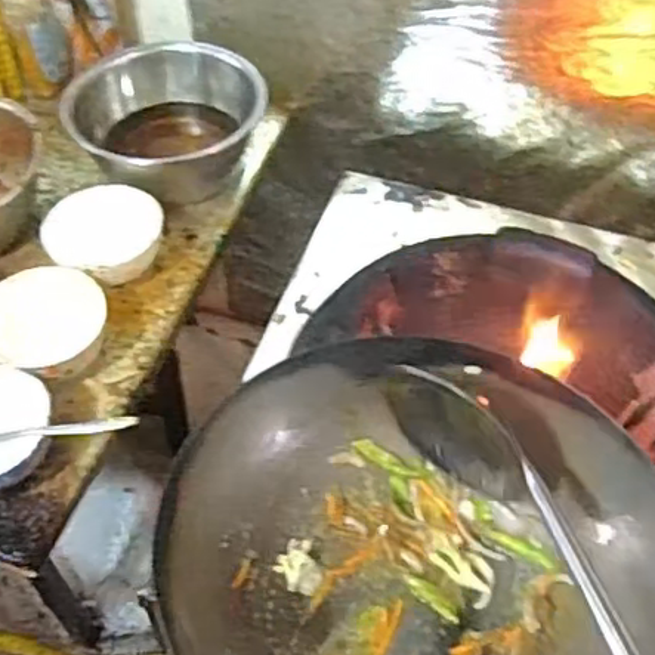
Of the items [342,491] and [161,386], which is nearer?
[342,491]

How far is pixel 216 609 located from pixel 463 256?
0.451 m

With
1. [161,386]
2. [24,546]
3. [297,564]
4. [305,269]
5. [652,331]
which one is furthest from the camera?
[161,386]

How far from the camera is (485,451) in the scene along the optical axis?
0.609 meters

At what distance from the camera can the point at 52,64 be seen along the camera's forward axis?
3.282 ft

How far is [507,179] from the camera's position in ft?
3.227

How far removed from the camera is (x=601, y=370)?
2.785 feet

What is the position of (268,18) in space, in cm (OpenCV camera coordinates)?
(-6.3, -32.5, 92.6)

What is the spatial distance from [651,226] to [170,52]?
0.552 meters

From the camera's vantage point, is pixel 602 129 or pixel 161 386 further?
pixel 161 386

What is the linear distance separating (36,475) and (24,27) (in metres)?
0.534

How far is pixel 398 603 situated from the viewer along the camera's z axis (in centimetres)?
60.0

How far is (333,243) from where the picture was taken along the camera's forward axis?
92.3cm

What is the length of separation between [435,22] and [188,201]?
0.305 meters

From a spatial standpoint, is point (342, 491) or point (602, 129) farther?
point (602, 129)

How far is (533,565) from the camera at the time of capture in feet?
2.021

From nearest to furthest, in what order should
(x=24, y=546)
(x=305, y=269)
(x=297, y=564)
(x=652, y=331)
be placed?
(x=297, y=564) → (x=24, y=546) → (x=652, y=331) → (x=305, y=269)

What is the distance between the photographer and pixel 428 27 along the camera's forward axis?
0.892 metres

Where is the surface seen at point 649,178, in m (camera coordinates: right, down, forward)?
(0.337, -0.155, 0.923)

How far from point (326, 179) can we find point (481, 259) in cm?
30.7

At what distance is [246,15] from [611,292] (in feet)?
1.551

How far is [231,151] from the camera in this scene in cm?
88.8

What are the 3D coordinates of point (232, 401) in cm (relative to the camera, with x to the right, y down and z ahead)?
(-6.6, 5.1, 59.4)
